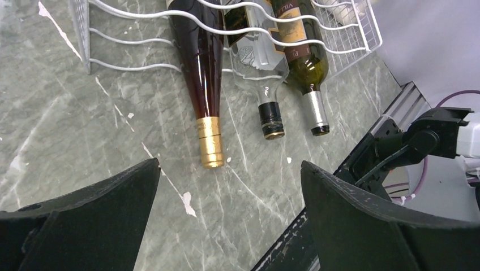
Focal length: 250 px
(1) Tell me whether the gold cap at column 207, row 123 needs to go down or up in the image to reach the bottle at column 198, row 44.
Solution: up
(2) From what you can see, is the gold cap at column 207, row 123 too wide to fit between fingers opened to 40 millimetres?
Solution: no
